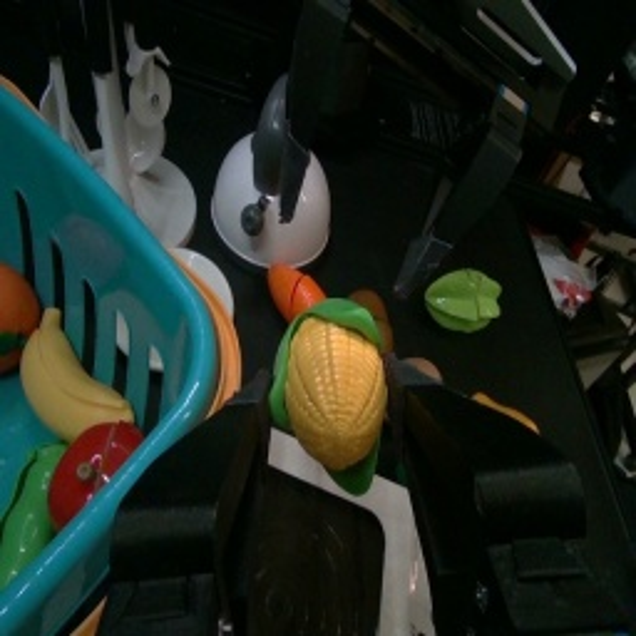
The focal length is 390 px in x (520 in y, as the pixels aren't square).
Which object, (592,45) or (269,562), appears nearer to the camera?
(269,562)

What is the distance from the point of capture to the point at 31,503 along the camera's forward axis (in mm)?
199

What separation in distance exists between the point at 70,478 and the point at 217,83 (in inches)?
16.79

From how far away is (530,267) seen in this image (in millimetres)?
495

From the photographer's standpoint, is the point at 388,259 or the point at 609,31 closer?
the point at 388,259

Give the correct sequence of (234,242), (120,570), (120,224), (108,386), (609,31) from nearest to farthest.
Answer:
(120,570) < (120,224) < (108,386) < (234,242) < (609,31)

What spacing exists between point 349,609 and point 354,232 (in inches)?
11.75

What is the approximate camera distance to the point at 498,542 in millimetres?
72

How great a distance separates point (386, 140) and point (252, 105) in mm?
188

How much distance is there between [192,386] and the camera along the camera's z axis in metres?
0.151

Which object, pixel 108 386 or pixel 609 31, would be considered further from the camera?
pixel 609 31

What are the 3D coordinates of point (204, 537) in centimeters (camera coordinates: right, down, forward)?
(-2.1, 2.9, 6.9)

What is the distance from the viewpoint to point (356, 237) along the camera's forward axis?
437mm

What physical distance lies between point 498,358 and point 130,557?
391mm

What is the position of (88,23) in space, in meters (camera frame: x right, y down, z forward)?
(-0.139, -0.135, 0.232)

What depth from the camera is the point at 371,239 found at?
441 mm

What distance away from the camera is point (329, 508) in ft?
0.793

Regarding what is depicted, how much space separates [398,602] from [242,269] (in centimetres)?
23.7

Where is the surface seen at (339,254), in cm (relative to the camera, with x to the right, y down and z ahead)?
(2.0, -5.4, 41.5)

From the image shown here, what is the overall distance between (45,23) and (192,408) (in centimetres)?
21.8

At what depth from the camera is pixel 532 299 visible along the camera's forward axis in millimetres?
462

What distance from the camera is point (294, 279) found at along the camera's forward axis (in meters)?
0.332

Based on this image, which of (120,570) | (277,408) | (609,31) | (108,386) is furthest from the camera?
(609,31)
